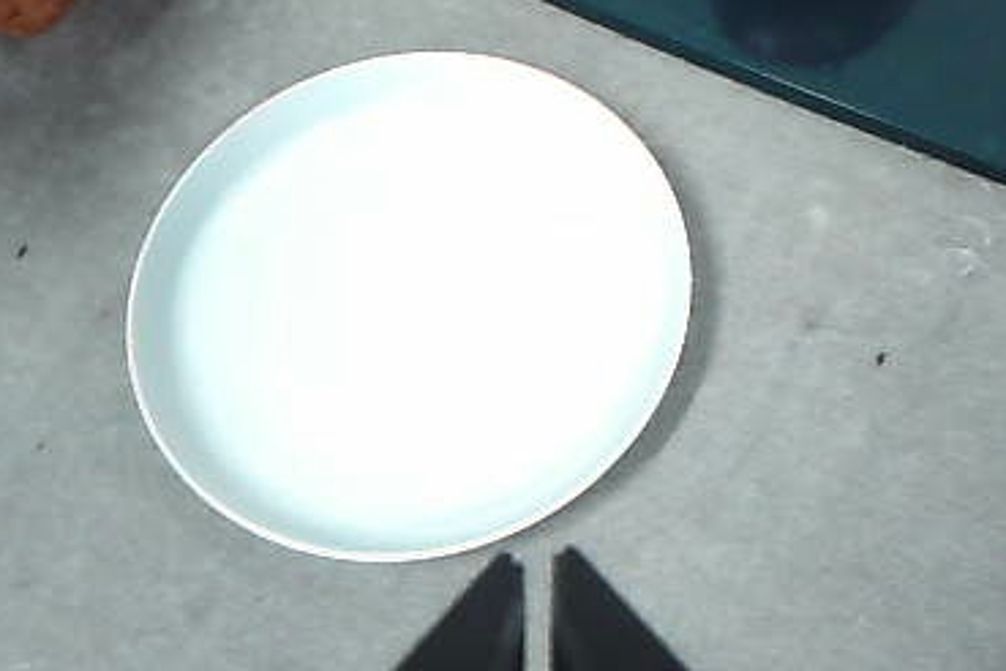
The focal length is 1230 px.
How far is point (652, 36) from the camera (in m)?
0.453
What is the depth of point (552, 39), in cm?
46.3
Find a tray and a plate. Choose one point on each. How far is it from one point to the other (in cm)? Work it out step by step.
Tray: pixel (980, 34), depth ≈ 44.0 cm
Plate: pixel (410, 298), depth ≈ 41.4 cm
Difference across the image ≈ 22.2 cm
Depth difference = 44.0 - 41.4 = 2.6 cm
Straight-line distance = √(difference across the image² + depth difference²) = √(22.2² + 2.6²) = 22.4 cm
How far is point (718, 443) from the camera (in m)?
0.385
